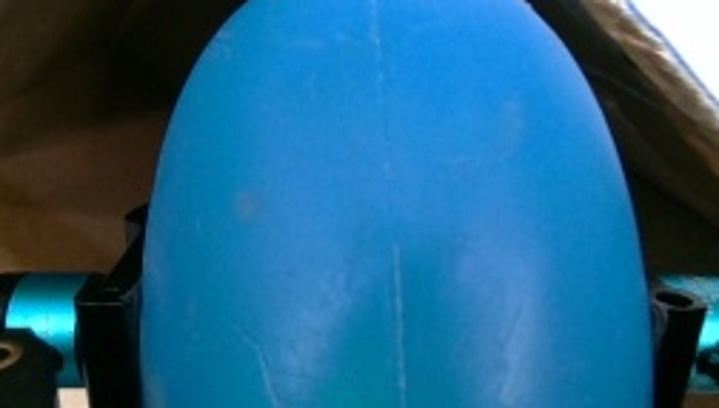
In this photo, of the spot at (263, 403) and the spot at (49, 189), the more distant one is the spot at (49, 189).
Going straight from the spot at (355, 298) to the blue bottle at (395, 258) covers six millimetres.
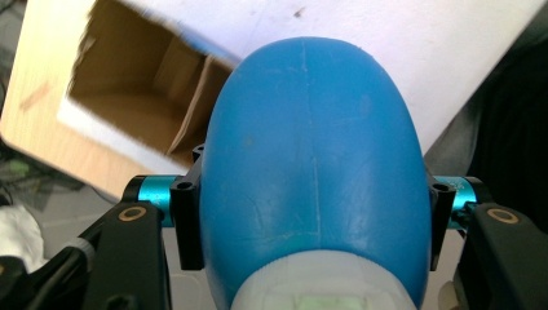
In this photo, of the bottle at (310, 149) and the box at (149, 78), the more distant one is the box.
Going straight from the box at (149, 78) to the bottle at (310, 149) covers three hundred sixty-six millimetres.
